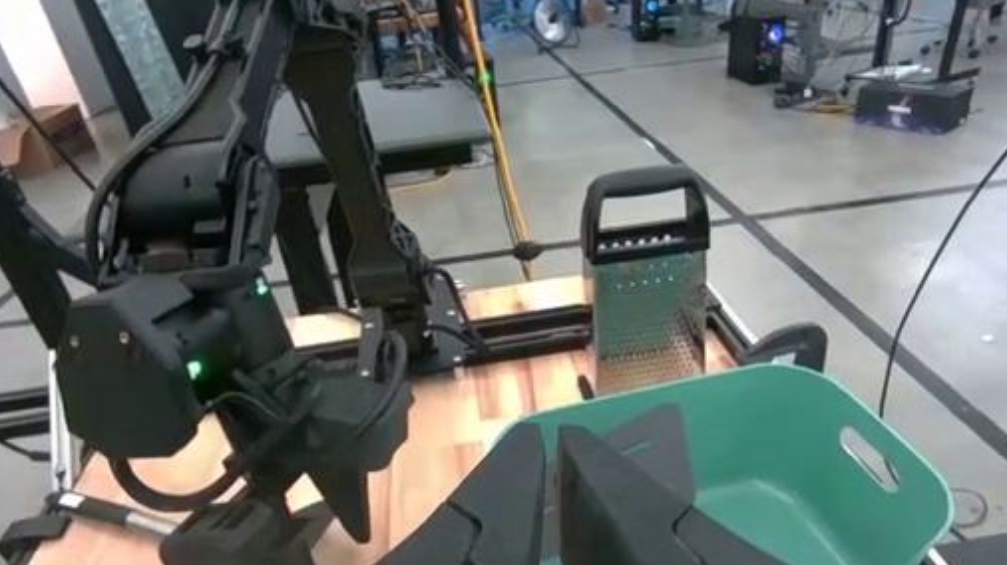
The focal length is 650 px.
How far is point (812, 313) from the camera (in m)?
2.320
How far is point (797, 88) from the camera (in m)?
4.604
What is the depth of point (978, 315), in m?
2.198
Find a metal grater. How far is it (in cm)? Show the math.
Position in the image: (645, 277)
Edge pixels: (591, 284), (706, 272)
Span in the image = √((706 - 591)² + (284 - 272)²) = 116 px
Physical span ≈ 11.0 cm
Distance from the camera = focal length × physical span / span in the image = 650 × 11.0 / 116 = 61.6 cm
